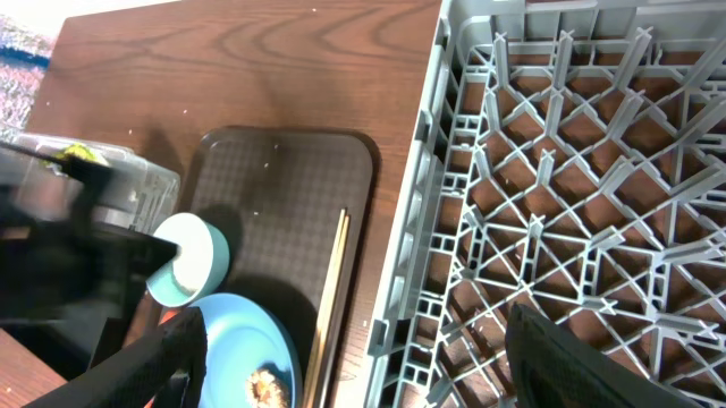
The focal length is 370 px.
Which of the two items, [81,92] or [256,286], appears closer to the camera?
[256,286]

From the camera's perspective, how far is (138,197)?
0.501m

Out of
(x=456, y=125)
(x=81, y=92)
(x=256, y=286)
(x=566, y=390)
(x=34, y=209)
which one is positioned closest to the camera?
(x=566, y=390)

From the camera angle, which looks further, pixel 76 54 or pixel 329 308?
pixel 76 54

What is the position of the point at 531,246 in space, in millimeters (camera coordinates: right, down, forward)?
(165, 43, 352)

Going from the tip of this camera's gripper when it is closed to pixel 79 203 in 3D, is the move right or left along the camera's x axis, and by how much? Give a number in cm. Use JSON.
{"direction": "left", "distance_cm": 22.4}

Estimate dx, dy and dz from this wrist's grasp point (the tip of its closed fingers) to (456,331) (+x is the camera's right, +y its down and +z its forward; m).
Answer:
(0.095, 0.092, 0.264)

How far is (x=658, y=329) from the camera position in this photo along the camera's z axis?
298 mm

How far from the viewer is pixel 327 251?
1.463 feet

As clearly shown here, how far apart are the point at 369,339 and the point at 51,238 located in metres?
0.259

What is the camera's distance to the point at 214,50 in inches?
24.30

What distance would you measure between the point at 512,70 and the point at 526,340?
37.4 cm

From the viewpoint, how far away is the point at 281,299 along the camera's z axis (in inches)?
17.92

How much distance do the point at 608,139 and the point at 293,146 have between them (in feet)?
1.186

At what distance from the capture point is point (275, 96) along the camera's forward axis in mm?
540

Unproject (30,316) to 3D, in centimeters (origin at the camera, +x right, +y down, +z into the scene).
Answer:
(-24.1, 8.4, 26.7)

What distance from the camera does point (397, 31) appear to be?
482 millimetres

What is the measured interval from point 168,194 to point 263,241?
0.603 feet

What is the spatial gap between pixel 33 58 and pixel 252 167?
2.368 feet

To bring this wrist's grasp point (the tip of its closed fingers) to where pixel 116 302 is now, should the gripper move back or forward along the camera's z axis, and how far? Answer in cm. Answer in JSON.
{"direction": "forward", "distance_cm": 20.8}

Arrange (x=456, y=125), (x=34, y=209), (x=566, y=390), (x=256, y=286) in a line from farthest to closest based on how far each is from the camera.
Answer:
(x=256, y=286), (x=456, y=125), (x=34, y=209), (x=566, y=390)

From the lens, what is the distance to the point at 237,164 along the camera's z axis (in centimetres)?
53.3

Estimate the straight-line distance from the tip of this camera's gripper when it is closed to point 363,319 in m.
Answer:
0.329

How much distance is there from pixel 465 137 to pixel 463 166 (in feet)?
0.108

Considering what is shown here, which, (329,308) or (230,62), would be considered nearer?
(329,308)

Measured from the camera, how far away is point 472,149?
395mm

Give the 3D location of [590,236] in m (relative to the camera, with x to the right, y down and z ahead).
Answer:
(0.209, 0.031, 0.332)
